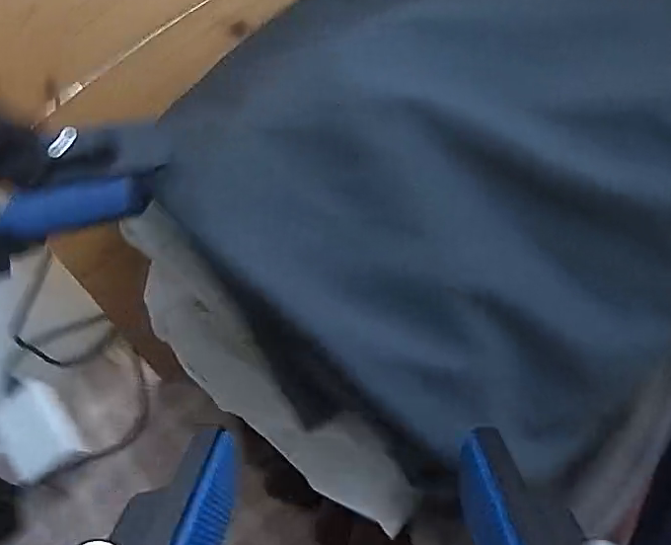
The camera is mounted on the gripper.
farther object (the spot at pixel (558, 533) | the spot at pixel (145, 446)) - the spot at pixel (145, 446)
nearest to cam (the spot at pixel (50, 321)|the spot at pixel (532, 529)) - the spot at pixel (532, 529)
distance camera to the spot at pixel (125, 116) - 34.4 centimetres
